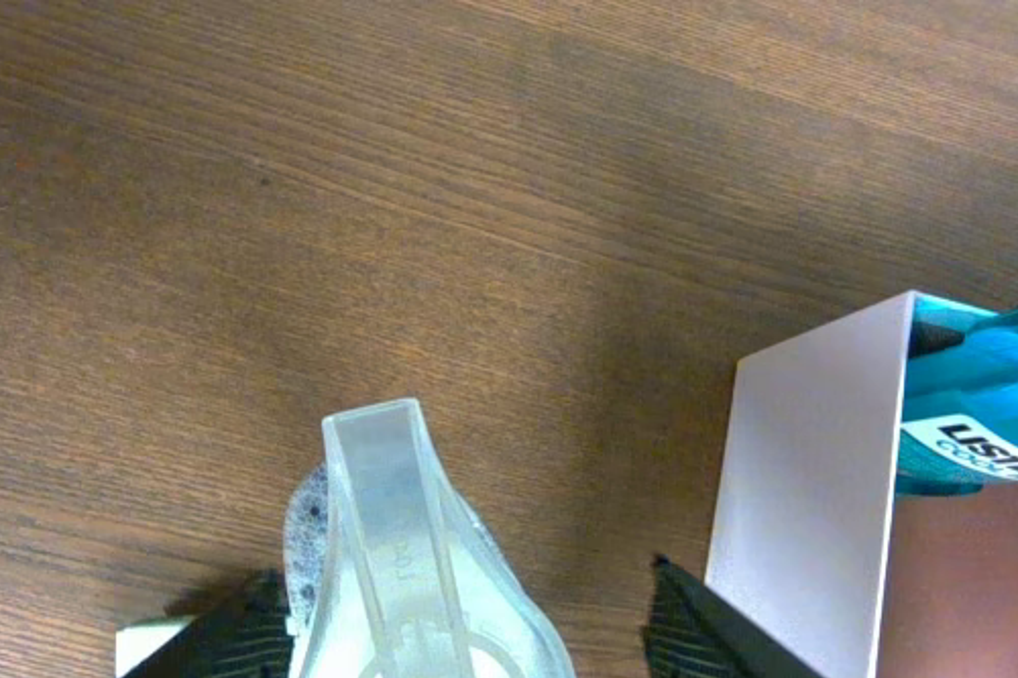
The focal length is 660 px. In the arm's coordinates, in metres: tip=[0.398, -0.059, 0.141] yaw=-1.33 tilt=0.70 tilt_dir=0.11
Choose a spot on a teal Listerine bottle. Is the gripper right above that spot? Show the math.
Teal Listerine bottle: pixel (1012, 404)
Going straight down, the gripper lands at: (467, 602)
Offset right in the picture ≈ 0.131 m
Offset up in the picture ≈ 0.040 m
Picture right, in the arm's axes = (cos(yaw), sin(yaw)) = (cos(-1.33), sin(-1.33)) = (0.238, -0.971)
Picture up, in the arm's axes = (-sin(yaw), cos(yaw)) = (0.971, 0.238)
Move = offset right · picture right + offset up · picture up = 0.131 · (0.238, -0.971) + 0.040 · (0.971, 0.238) = (0.070, -0.118) m
Target = tip + move = (0.398, -0.059) + (0.070, -0.118) = (0.468, -0.177) m
Length of the move = √(0.070² + (-0.118)²) = 0.137 m
Lined up (within 0.02 m)? 0.137 ≥ 0.02, so no
